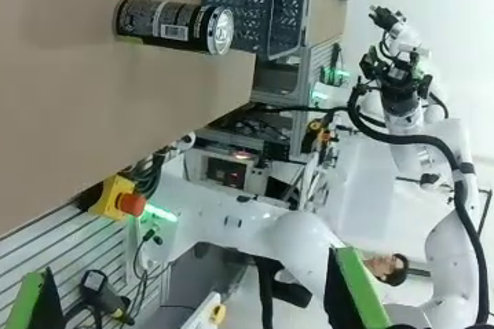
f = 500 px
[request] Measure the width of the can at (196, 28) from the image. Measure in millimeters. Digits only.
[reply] 54
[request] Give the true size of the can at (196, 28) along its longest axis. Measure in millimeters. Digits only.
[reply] 150
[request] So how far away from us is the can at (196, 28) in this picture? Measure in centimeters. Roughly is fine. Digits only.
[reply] 56
